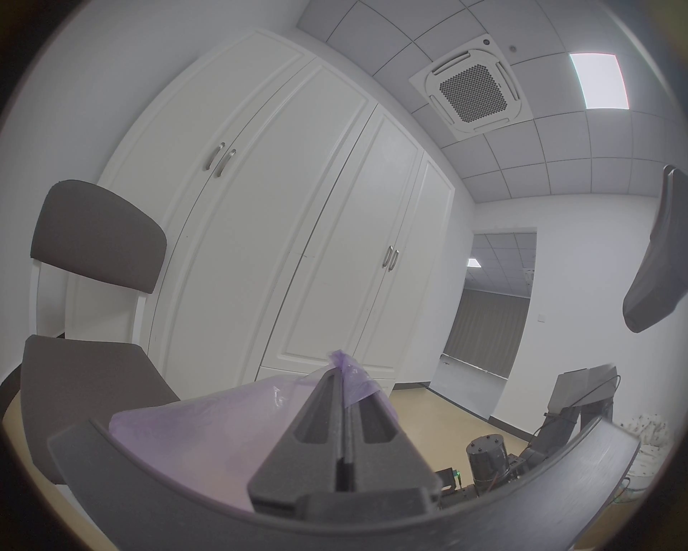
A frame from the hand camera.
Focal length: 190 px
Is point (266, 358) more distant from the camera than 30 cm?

Yes.

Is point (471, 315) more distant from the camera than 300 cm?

Yes.

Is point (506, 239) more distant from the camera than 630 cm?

No.

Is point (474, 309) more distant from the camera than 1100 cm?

No.

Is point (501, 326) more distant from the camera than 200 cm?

Yes.

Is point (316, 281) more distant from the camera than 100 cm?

No.

